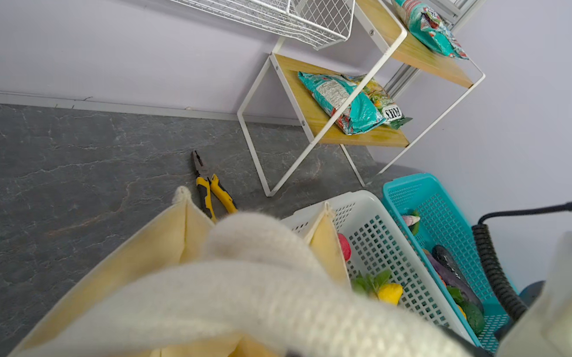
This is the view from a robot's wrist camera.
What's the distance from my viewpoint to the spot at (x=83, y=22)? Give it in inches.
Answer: 17 in
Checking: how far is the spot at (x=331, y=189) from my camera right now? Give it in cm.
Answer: 67 cm
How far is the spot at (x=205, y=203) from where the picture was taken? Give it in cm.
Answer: 49 cm
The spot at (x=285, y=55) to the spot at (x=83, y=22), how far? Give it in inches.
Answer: 12 in
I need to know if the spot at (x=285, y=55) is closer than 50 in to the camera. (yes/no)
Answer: yes
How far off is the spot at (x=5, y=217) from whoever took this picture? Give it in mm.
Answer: 381 mm
